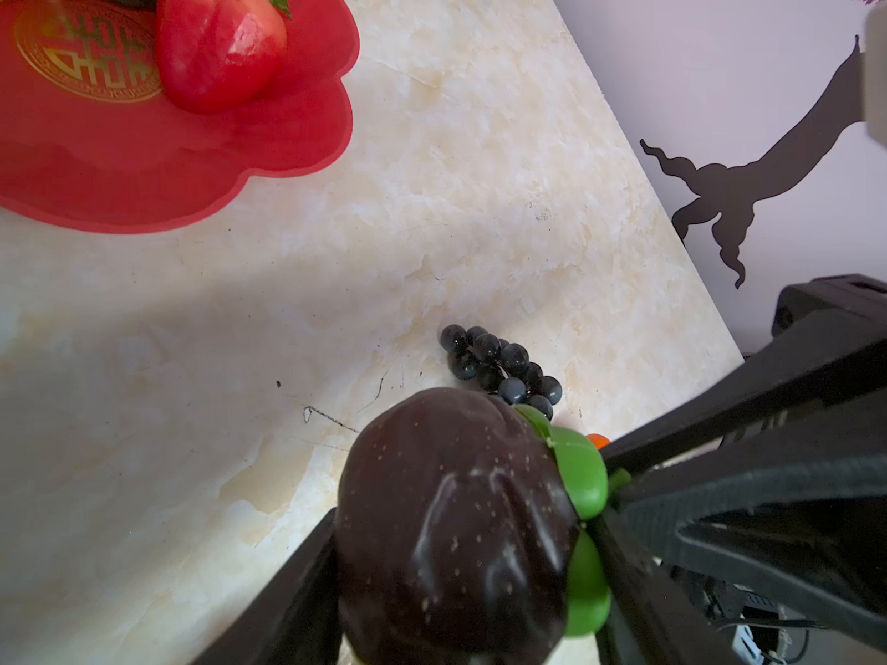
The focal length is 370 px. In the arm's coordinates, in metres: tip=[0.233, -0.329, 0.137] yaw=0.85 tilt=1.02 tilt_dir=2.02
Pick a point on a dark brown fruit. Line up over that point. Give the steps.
Dark brown fruit: at (447, 519)
Spot straight below the gripper: (464, 529)
Error right in the image ≈ -0.018 m
Error up in the image ≈ 0.003 m
Image right, in the arm's axes = (cos(yaw), sin(yaw)) = (cos(0.85), sin(0.85)) = (0.660, 0.751)
Image up, in the arm's axes = (-sin(yaw), cos(yaw)) = (-0.751, 0.660)
Move = error right × image right + error up × image up = -0.018 × (0.660, 0.751) + 0.003 × (-0.751, 0.660) = (-0.014, -0.012) m
New position = tip + move = (0.233, -0.329) + (-0.014, -0.012) = (0.219, -0.341) m
Length of the move = √((-0.014)² + (-0.012)²) = 0.018 m
Lined up already (within 0.02 m)? 0.018 < 0.02, so yes
